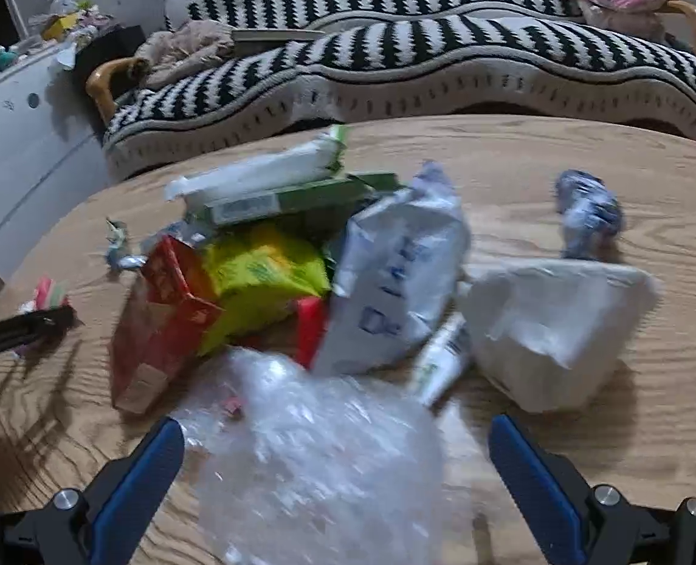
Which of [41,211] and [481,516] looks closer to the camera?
[481,516]

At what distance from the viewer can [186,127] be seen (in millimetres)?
768

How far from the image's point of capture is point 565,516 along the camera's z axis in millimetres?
60

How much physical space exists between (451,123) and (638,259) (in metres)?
0.244

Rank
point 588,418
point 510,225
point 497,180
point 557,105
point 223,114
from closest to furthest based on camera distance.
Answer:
point 588,418 → point 510,225 → point 497,180 → point 557,105 → point 223,114

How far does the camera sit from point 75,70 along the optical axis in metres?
0.967

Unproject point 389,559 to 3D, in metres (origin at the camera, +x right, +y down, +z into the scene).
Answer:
(0.017, 0.106, 0.115)

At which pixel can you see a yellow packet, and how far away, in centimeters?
(262, 277), 17.9 centimeters

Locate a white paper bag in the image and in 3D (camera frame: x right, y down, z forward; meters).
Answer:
(554, 325), at (0.069, 0.013, 0.110)

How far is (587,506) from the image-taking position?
0.059 m

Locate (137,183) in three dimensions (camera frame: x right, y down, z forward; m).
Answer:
(-0.295, -0.147, 0.458)

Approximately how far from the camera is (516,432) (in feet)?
0.305

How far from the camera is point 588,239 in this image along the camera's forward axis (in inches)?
7.11

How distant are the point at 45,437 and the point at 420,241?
284 mm

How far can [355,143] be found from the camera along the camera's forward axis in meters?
0.365

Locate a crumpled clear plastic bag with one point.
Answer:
(323, 483)

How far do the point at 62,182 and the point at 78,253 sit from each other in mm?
1125

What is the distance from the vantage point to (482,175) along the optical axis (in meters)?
0.283

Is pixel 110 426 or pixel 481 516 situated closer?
pixel 481 516

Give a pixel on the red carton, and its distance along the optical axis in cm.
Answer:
(159, 319), 16.3 cm

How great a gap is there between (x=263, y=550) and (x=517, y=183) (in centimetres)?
29.3
